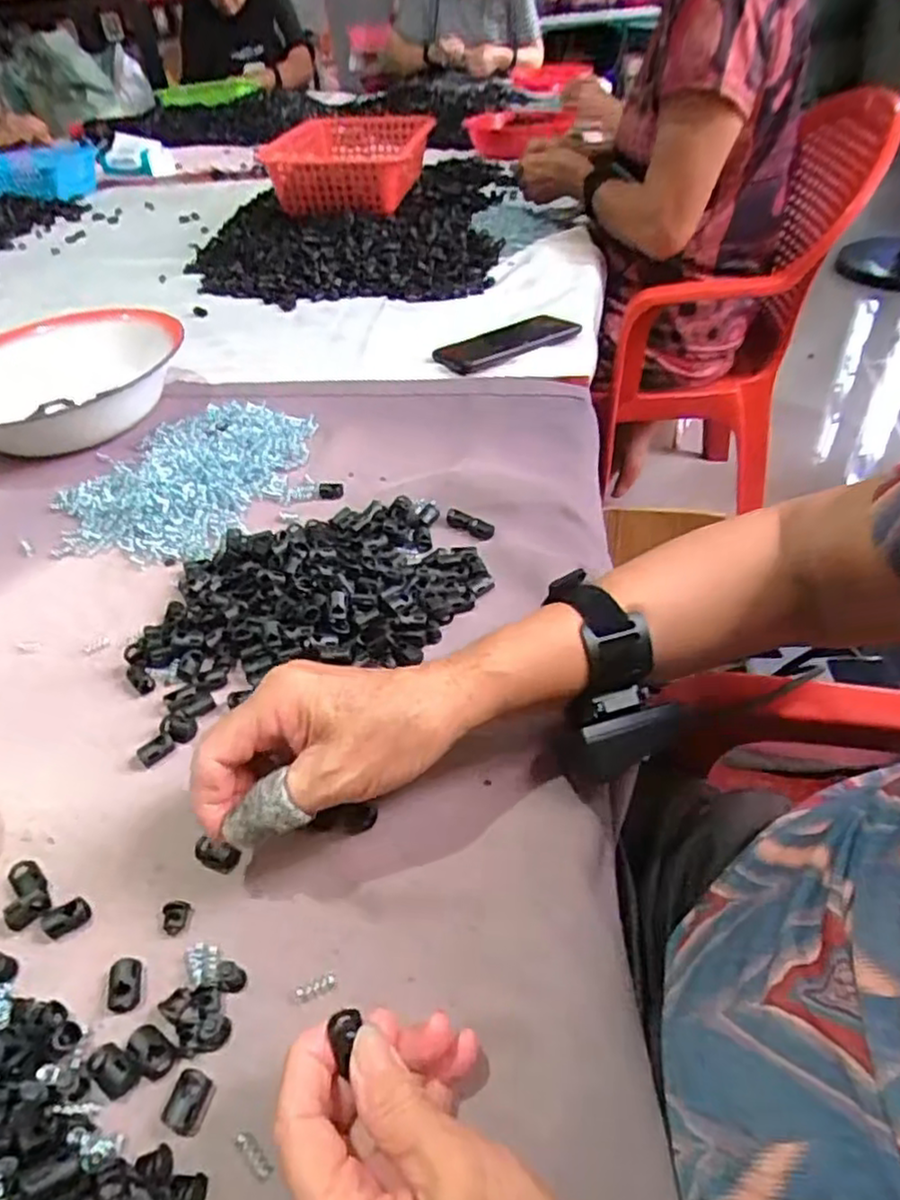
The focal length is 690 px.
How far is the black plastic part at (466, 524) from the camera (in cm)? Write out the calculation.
Opposite edges: (446, 514), (494, 535)
Real span: about 4.1 cm
Apparent span = sqrt((494 - 446)^2 + (535 - 514)^2) = 52 px
Depth = focal length * real span / apparent span = 690 * 4.1 / 52 = 54.4 cm
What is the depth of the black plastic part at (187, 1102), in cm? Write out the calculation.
Opposite edges: (203, 1072), (174, 1133)
Real span: about 2.7 cm
Apparent span = sqrt((203 - 174)^2 + (1133 - 1072)^2) = 68 px
Depth = focal length * real span / apparent span = 690 * 2.7 / 68 = 27.4 cm
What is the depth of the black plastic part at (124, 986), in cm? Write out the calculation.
Opposite edges: (126, 957), (122, 1014)
Real span: about 2.5 cm
Apparent span = sqrt((126 - 122)^2 + (1014 - 957)^2) = 57 px
Depth = focal length * real span / apparent span = 690 * 2.5 / 57 = 30.3 cm
